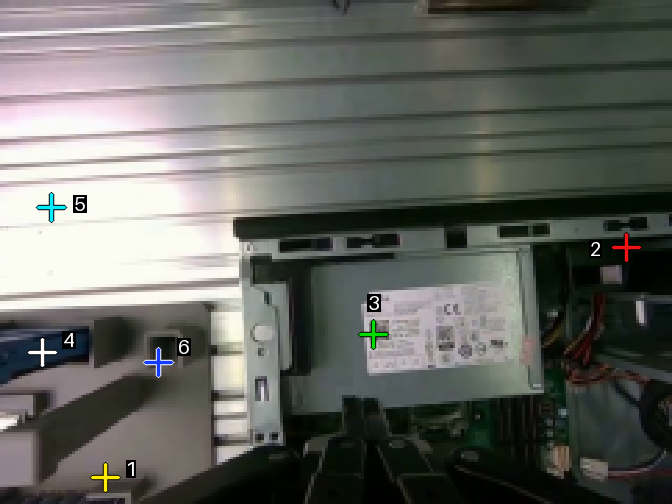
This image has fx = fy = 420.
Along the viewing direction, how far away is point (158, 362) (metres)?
approximately 0.333 m

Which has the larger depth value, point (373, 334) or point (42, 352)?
point (42, 352)

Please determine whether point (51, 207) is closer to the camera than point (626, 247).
nope

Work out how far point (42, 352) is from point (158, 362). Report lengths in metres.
approximately 0.082 m

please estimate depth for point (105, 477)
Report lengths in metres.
approximately 0.353 m

